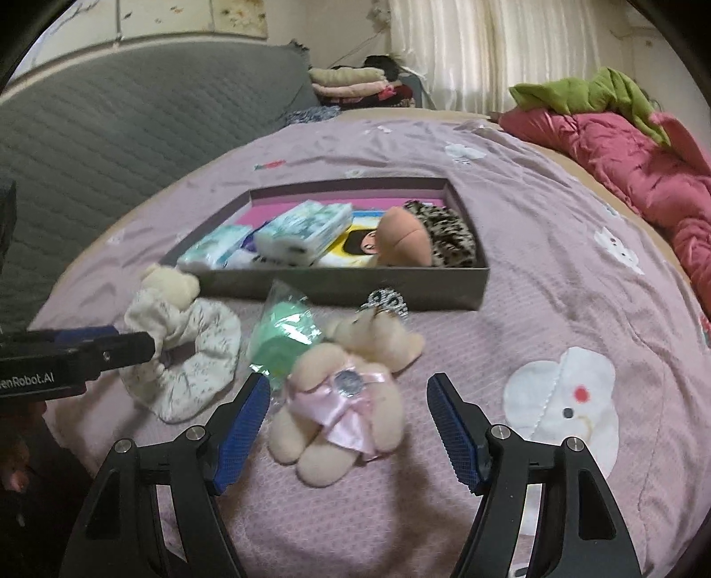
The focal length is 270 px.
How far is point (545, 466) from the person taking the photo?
0.056 metres

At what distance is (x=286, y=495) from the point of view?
0.110 meters

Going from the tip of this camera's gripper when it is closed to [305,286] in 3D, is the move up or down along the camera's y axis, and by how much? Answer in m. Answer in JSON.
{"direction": "up", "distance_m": 0.050}

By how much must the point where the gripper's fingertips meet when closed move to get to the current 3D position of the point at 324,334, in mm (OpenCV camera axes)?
(-18, -18, 40)

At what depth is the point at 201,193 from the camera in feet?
1.571

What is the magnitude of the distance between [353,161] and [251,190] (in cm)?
20.6

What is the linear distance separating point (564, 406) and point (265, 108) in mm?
1433

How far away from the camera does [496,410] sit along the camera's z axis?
13.3cm

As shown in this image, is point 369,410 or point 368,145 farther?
point 368,145

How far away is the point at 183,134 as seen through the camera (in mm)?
642

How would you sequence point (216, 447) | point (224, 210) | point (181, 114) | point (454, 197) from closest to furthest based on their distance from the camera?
point (216, 447) < point (454, 197) < point (224, 210) < point (181, 114)

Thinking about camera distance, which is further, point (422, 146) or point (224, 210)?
point (422, 146)

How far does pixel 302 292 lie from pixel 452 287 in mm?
106

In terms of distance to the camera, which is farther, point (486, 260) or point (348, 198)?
point (348, 198)

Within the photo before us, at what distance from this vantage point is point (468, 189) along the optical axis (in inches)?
13.57

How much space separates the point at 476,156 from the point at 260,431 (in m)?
0.580

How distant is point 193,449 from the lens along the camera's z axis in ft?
0.205

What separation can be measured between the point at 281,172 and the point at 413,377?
491 mm

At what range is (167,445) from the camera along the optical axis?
64 millimetres

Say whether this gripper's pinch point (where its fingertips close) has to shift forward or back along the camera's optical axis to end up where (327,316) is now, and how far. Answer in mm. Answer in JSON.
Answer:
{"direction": "forward", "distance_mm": 65}

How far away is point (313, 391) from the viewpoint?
12.9 cm

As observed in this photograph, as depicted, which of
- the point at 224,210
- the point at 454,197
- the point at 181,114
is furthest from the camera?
the point at 181,114

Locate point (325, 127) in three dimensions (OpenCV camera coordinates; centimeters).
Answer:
(-8.7, -59.8, 78.8)

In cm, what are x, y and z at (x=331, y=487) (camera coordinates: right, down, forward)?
(-1.0, 9.0, 11.4)

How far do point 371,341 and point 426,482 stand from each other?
0.081 metres

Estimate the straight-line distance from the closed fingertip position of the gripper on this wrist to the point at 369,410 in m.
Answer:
0.019

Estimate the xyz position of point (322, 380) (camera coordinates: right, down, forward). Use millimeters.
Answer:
(-14, 38, 132)
